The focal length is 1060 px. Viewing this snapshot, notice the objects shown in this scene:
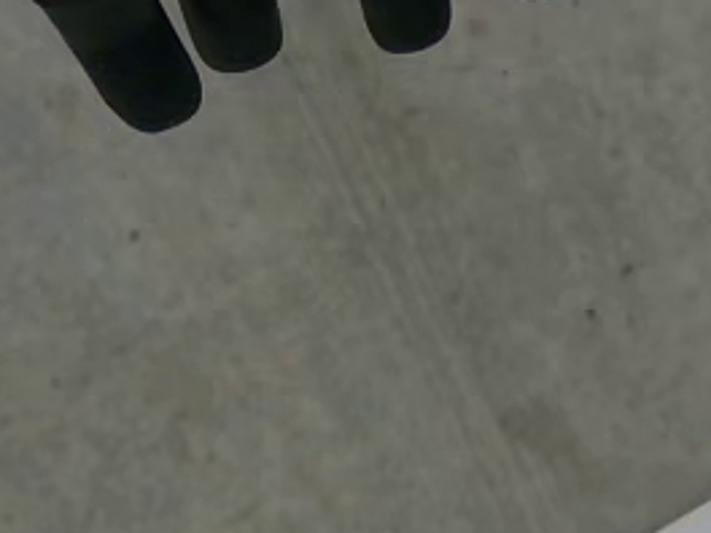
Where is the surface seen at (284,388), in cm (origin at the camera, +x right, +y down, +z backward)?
(-4.2, 7.5, -66.0)

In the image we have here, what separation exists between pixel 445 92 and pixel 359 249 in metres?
0.115

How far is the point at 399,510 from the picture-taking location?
66.3 centimetres

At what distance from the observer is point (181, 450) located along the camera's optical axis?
64.9 centimetres

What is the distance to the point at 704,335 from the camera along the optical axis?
2.296 ft

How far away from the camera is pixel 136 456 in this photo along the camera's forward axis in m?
0.646

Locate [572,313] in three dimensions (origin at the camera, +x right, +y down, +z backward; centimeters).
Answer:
(14.2, 3.1, -68.8)

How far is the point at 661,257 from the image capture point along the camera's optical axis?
0.699 metres

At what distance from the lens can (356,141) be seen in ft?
2.220

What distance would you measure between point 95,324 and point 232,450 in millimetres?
107

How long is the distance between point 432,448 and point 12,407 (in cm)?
24.4

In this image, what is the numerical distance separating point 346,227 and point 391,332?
0.071 meters

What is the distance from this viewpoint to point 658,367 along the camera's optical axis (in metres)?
0.693

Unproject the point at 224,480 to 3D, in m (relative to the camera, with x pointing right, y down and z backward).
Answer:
(-0.077, 0.129, -0.651)

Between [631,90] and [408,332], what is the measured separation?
0.223 meters

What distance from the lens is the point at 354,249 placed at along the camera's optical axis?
67.2cm

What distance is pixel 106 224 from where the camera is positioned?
653 millimetres

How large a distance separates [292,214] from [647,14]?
0.904 feet
